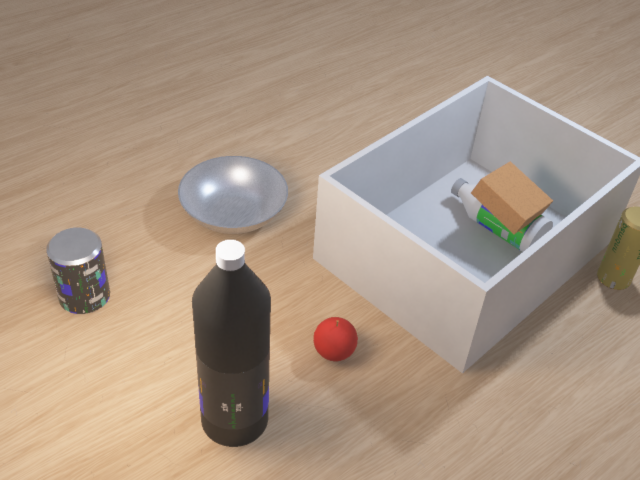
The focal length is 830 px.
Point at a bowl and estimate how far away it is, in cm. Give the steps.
Position in the image: (233, 194)
Endpoints: (178, 195), (287, 195)
Apparent size = 287 - 178 = 109 px
Actual size: about 17.5 cm
Distance = focal length * actual size / apparent size = 830 * 17.5 / 109 = 133.3 cm
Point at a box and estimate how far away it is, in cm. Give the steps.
Position in the image: (511, 197)
Endpoints: (488, 174), (534, 218)
Apparent size = sqrt((534 - 488)^2 + (218 - 174)^2) = 64 px
Actual size: about 9.7 cm
Distance = focal length * actual size / apparent size = 830 * 9.7 / 64 = 125.8 cm
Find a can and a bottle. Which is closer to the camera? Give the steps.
Can: pixel (78, 270), depth: about 112.5 cm
Bottle: pixel (232, 348), depth: about 91.0 cm
Compare the depths: 91.0 < 112.5
Closer: bottle
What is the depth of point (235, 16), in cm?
182.0
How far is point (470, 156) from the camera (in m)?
1.493
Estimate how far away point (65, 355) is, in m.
1.138
